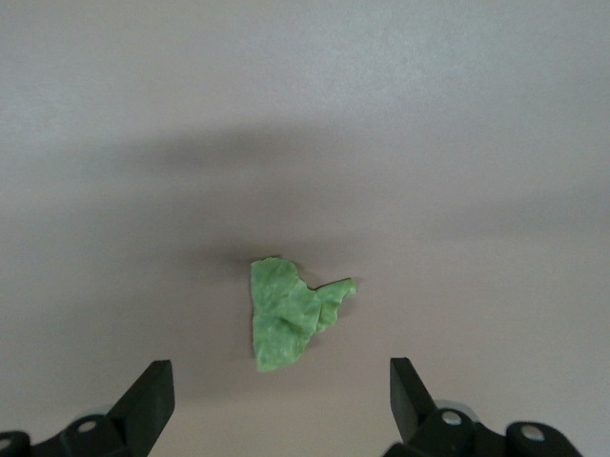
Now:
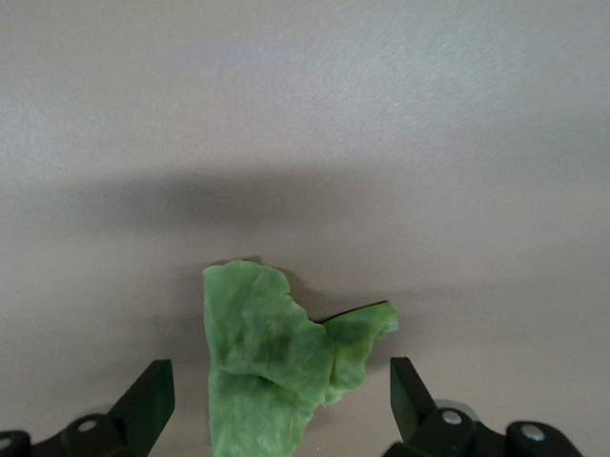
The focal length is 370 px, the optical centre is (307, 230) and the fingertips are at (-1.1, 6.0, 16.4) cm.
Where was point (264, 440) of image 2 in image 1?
[284, 350]
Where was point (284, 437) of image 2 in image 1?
[294, 349]
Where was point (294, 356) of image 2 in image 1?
[299, 308]
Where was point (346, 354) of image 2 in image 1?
[327, 306]
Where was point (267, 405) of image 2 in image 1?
[285, 333]
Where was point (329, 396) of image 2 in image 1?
[318, 328]
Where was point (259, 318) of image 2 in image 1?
[281, 288]
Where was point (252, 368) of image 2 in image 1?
[277, 314]
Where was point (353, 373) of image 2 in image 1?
[331, 316]
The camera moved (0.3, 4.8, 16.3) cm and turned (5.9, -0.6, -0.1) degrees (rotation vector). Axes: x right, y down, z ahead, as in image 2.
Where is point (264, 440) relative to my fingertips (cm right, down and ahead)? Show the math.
Match in image 1: (284, 350)
Lens distortion: small
Without the rotation = (284, 350) rotated by (-5.9, 0.6, 0.1) degrees = (287, 394)
Shift in y = 394 − 440 = -46 px
Pixels from centre = 394 − 230 = 164 px
Depth = (focal length × move down − pixels from centre × move ahead) / shift = (370 × 4.8 − 164 × 16.3) / (-46) = (1776 − 2673.2) / (-46) = -897.2 / (-46) = 19.5 cm
Right of the camera ≈ -2.2 cm
Down from the camera ≈ 11.2 cm
From the fingertips = (right, down, depth) − fingertips = (-2.2, 11.2, 19.5) − (-1.1, 6.0, 16.4) = (-1.1, 5.2, 3.1) cm
Would closing now pinch that exact spot? no
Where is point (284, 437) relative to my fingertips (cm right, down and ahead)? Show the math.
Match in image 1: (294, 349)
Lens distortion: small
Without the rotation = (294, 349) rotated by (-5.9, 0.6, 0.1) degrees = (297, 393)
Shift in y = 393 − 437 = -44 px
Pixels from centre = 393 − 230 = 163 px
Depth = (focal length × move down − pixels from centre × move ahead) / shift = (370 × 4.8 − 163 × 16.3) / (-44) = (1776 − 2656.9) / (-44) = -880.9 / (-44) = 20.0 cm
Right of the camera = (x − centre x) × depth / focal length = (284 − 307) × 20.0 / 370 = -1.2 cm
Down from the camera = (y − centre y) × depth / focal length = (437 − 230) × 20.0 / 370 = 11.2 cm
From the fingertips = (right, down, depth) − fingertips = (-1.2, 11.2, 20.0) − (-1.1, 6.0, 16.4) = (-0.1, 5.2, 3.6) cm
Would closing now pinch that exact spot? no
